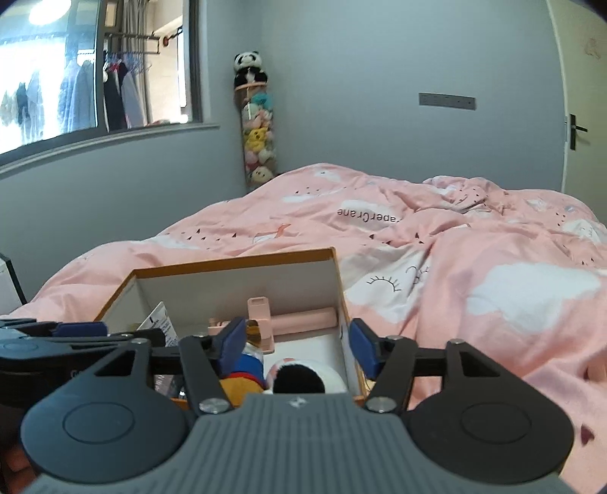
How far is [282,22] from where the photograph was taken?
1.860 m

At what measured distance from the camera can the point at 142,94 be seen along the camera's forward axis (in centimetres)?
212.0

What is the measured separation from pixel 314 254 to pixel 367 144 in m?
1.928

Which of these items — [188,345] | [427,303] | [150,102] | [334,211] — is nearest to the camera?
[188,345]

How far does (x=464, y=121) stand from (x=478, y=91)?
273 millimetres

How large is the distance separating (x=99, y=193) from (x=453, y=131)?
229.8cm

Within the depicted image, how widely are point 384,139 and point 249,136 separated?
1076 millimetres

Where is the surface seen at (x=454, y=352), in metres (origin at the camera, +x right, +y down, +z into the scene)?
(0.049, 0.031, 0.076)

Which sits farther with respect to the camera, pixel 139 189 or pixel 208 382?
pixel 139 189

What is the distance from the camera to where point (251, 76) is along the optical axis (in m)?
1.955

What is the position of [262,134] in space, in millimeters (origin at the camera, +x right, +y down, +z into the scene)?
(-295, -971, 2158)

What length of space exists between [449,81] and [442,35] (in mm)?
388

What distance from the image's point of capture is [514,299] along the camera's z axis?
0.223 metres

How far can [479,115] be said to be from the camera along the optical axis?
5.074 feet

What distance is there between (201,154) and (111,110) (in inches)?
34.69

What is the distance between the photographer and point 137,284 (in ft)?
1.252

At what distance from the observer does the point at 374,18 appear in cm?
157.8

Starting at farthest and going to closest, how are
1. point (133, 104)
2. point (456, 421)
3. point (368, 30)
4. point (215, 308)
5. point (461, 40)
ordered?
point (133, 104) → point (368, 30) → point (461, 40) → point (215, 308) → point (456, 421)

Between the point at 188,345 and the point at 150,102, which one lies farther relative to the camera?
the point at 150,102

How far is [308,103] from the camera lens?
6.805 feet

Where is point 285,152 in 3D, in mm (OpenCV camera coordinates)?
(-119, -871, 2339)

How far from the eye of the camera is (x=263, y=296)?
393 mm

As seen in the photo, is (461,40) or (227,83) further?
(227,83)
